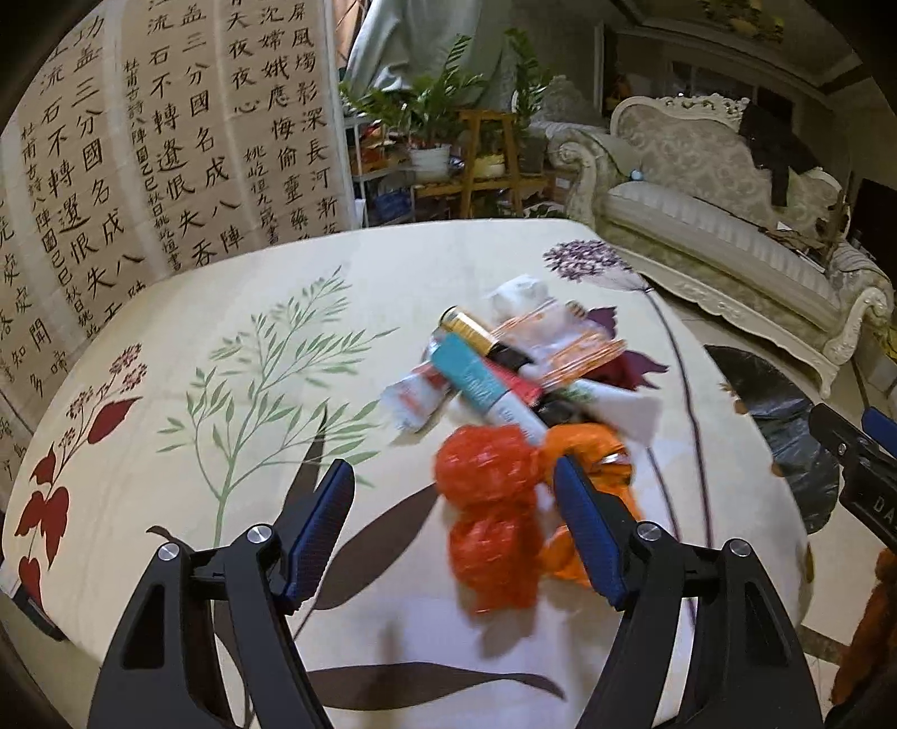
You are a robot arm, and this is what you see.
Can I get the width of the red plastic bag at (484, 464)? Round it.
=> It measures about 4 centimeters.
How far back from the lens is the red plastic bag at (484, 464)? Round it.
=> It's about 13 centimeters away.
